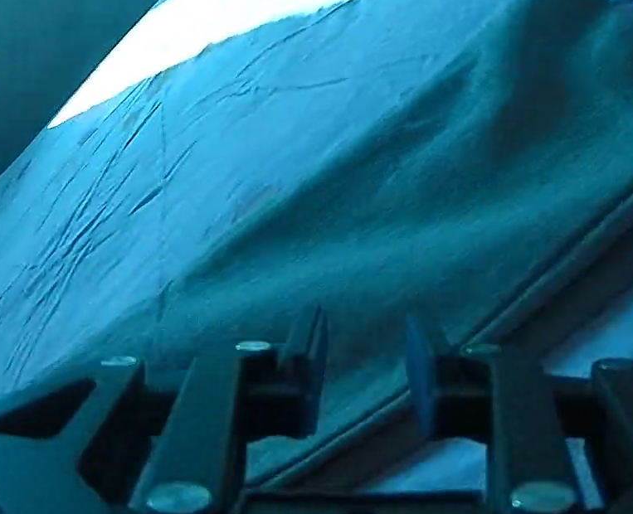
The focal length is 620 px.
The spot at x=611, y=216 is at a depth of 17.0 cm.
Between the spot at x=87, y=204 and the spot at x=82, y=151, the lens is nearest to the spot at x=87, y=204.
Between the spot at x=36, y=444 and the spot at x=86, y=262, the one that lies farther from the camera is the spot at x=86, y=262.
